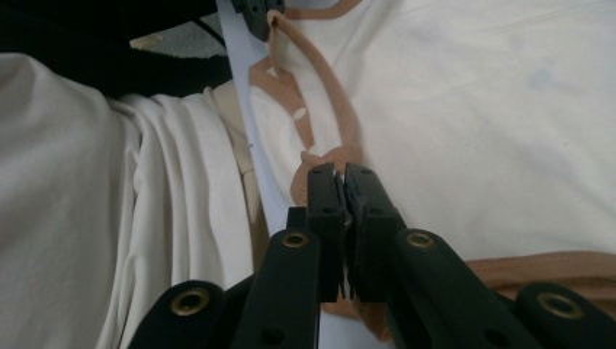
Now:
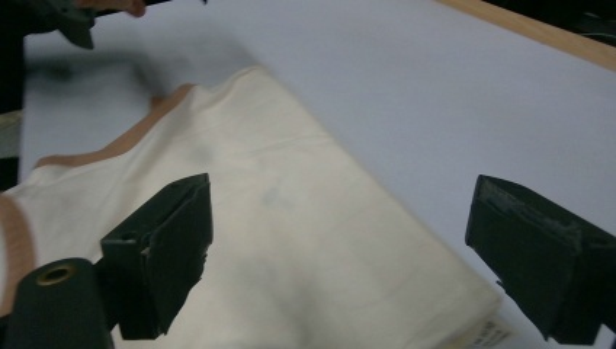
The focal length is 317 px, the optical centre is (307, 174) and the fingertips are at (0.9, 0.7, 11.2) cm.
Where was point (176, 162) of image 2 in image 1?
[398, 37]
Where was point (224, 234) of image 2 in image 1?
[488, 116]
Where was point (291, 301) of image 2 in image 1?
[606, 198]
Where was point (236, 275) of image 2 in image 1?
[518, 161]
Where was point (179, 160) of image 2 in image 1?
[401, 36]
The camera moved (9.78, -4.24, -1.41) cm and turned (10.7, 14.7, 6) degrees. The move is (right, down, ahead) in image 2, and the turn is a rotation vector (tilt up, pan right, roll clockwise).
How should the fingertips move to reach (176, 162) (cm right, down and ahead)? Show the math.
In image 1: (398, 37)
Lens distortion: small
Without the rotation = (398, 37) rotated by (-10.7, -14.7, -6) degrees = (301, 102)
Parallax in x = 301 - 176 = 125 px
Pixels from centre = 301 - 307 = -6 px
Depth = (focal length · move right - pixels from centre · move ahead) / parallax = (317 · 9.78 - (-6) · (-1.41)) / 125 = (3100.26 - 8.46) / 125 = 3091.8 / 125 = 24.7 cm
Right of the camera = (x - centre x) · depth / focal length = (176 - 307) · 24.7 / 317 = -10.2 cm
Down from the camera = (y - centre y) · depth / focal length = (162 - 174) · 24.7 / 317 = -0.9 cm
Offset = (right, down, depth) - fingertips = (-10.2, -0.9, 24.7) - (0.9, 0.7, 11.2) = (-11.1, -1.6, 13.5) cm
Would closing now pinch that exact spot? no
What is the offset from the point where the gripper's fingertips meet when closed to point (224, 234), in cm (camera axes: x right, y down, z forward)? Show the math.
In image 1: (488, 116)
Lens distortion: small
Without the rotation = (488, 116) rotated by (-10.7, -14.7, -6) degrees = (387, 166)
Parallax in x = 387 - 224 = 163 px
Pixels from centre = 387 - 307 = 80 px
Depth = (focal length · move right - pixels from centre · move ahead) / parallax = (317 · 9.78 - 80 · (-1.41)) / 163 = (3100.26 - (-112.8)) / 163 = 3213.06 / 163 = 19.7 cm
Right of the camera = (x - centre x) · depth / focal length = (224 - 307) · 19.7 / 317 = -5.2 cm
Down from the camera = (y - centre y) · depth / focal length = (234 - 174) · 19.7 / 317 = 3.7 cm
Offset = (right, down, depth) - fingertips = (-5.2, 3.7, 19.7) - (0.9, 0.7, 11.2) = (-6.1, 3.0, 8.5) cm
Would closing now pinch that exact spot? no
